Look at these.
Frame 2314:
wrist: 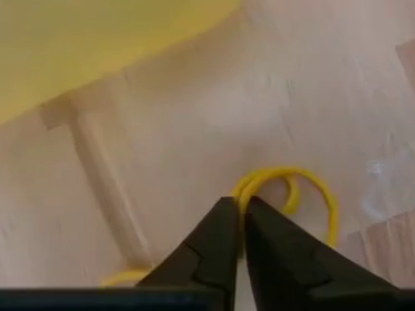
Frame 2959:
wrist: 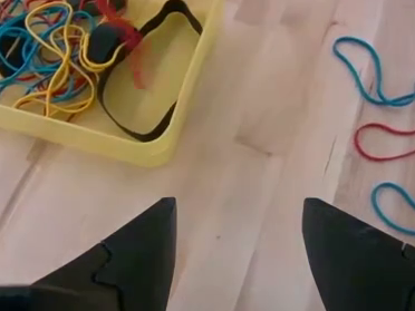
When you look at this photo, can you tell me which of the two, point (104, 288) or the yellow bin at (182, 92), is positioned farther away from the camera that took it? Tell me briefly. My answer is the yellow bin at (182, 92).
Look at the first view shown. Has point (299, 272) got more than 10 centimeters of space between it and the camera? No.
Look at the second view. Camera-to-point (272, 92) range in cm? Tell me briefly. Estimated at 31.9 centimeters.
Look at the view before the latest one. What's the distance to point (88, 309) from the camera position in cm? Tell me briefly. It's about 3.5 centimeters away.
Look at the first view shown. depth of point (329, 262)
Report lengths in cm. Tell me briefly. Looks like 6.7 centimeters.
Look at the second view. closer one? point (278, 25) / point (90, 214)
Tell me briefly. point (90, 214)
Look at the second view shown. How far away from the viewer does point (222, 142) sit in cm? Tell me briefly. Estimated at 30.1 centimeters.
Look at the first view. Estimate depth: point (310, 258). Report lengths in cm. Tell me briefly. The camera is 6.8 centimeters from point (310, 258).
